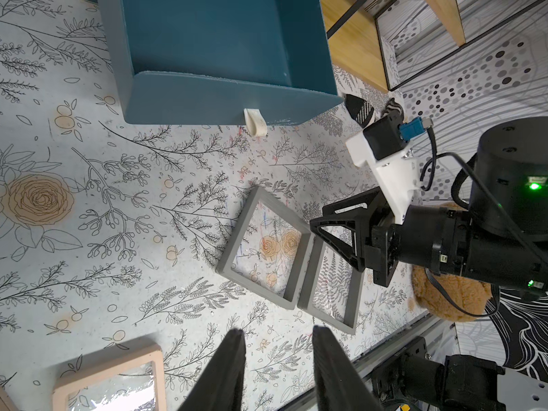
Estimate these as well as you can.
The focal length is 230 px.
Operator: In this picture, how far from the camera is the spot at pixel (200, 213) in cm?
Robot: 26 centimetres.
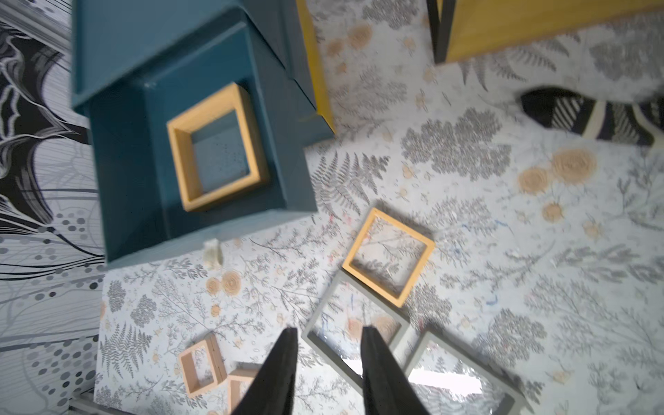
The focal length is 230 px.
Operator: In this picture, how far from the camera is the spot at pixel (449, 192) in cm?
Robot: 30 centimetres.
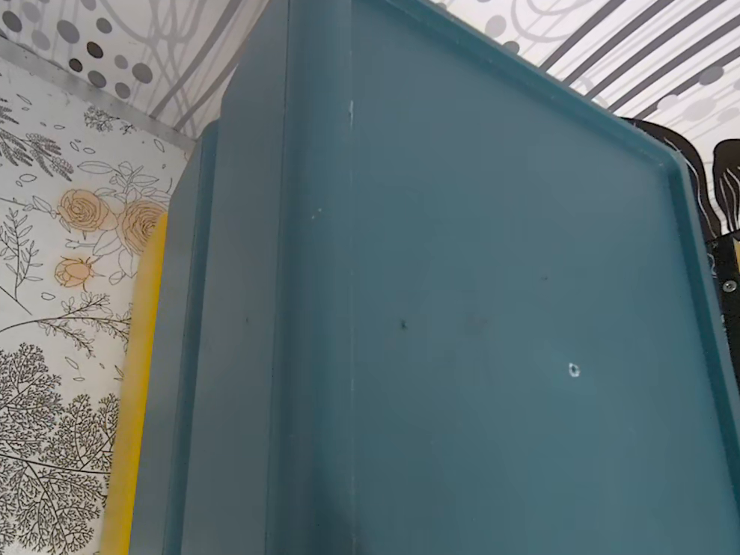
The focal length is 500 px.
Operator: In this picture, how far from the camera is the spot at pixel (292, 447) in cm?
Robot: 9 centimetres.
